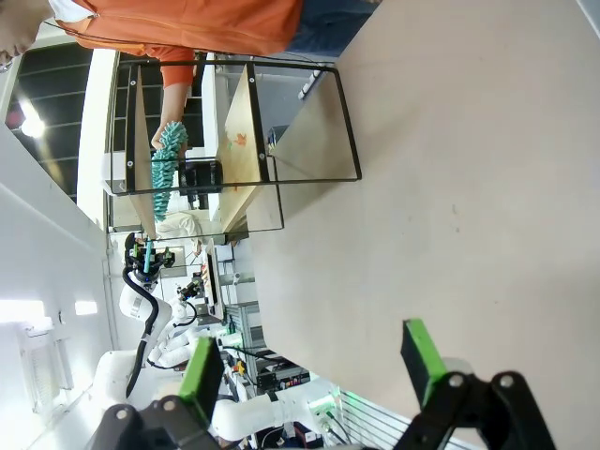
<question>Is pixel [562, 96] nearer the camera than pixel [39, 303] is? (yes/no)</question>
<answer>Yes</answer>
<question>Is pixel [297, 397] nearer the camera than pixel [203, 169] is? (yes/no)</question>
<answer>No</answer>
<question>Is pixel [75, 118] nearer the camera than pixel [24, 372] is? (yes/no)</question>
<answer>No</answer>
